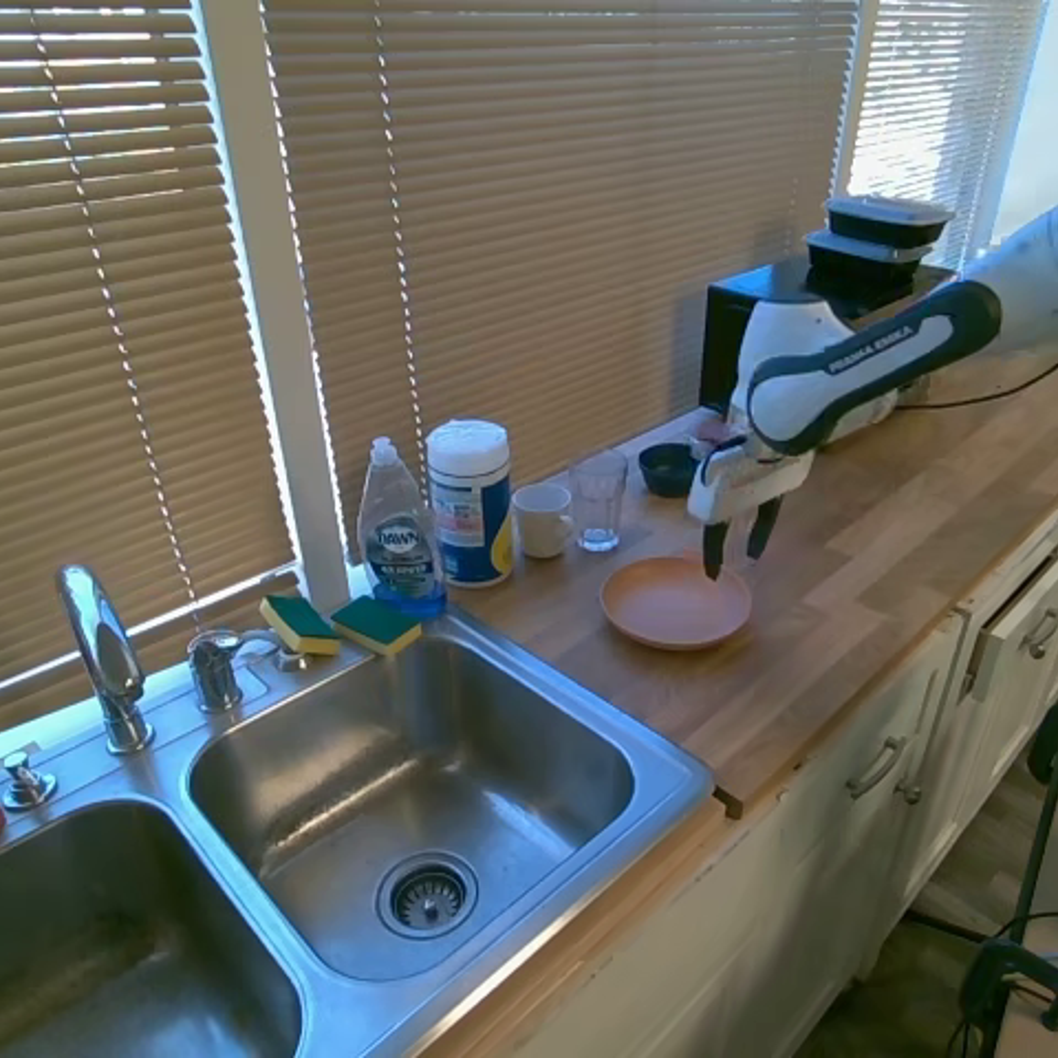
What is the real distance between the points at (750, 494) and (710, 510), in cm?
7.3
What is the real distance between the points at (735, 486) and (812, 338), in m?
0.186
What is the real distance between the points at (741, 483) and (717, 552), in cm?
9.2
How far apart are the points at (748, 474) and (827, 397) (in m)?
0.213
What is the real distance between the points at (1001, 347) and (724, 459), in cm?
32.2
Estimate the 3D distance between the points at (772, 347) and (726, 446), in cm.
11.9
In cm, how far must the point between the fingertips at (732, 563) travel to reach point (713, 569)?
5.2
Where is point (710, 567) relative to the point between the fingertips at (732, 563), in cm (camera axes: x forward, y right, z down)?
-3.8, -3.5, 0.4
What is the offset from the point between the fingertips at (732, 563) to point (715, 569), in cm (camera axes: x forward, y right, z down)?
-4.3, -3.1, 0.6
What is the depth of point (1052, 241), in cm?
70.5
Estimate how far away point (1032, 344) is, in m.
0.744
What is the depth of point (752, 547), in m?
1.148
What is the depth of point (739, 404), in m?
0.995
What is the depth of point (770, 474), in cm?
105.8
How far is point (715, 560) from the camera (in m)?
1.078
